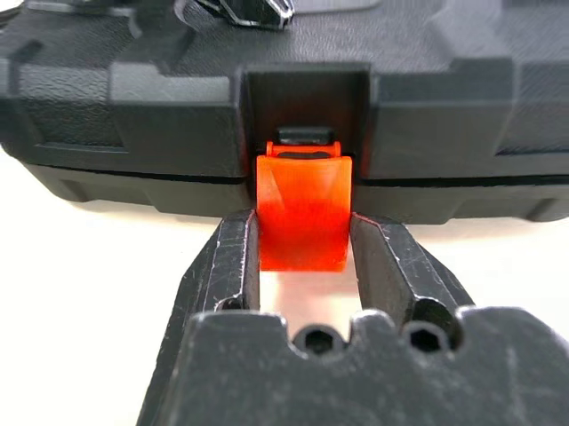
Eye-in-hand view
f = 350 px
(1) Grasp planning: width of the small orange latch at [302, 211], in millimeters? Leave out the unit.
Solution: 28
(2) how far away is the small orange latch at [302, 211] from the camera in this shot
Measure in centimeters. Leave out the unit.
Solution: 10.2
